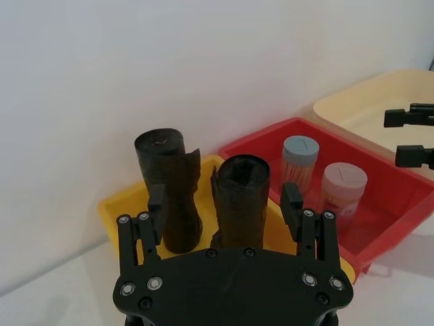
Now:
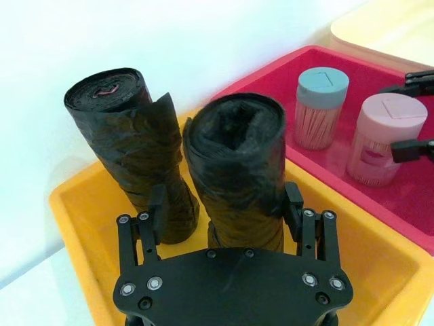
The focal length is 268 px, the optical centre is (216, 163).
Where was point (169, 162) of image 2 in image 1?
[190, 190]
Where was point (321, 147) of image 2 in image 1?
hidden
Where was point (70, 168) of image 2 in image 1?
[113, 187]
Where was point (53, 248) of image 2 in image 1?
[85, 248]
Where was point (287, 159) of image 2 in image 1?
[269, 199]
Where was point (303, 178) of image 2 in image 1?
[278, 213]
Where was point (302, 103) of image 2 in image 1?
[285, 160]
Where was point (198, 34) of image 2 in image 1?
[215, 104]
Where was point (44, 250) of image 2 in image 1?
[79, 248]
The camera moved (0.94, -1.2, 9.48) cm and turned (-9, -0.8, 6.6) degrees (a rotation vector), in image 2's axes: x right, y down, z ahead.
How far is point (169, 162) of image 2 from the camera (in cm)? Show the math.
In image 1: (190, 190)
Lens distortion: small
With the camera's turn undone = (190, 190) rotated by (9, 0.8, -6.6) degrees = (195, 150)
Shift in x = 195 - 169 = 26 px
Pixels from centre = 195 - 216 = -21 px
Depth = (focal length * move right - pixels from centre * move ahead) / shift = (268 * 0.94 - (-21) * 9.48) / 26 = (251.92 - (-199.08)) / 26 = 451 / 26 = 17.3 cm
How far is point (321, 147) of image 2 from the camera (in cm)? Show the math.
In image 1: hidden, so can't triangulate
Depth by eye ~ 31.2 cm
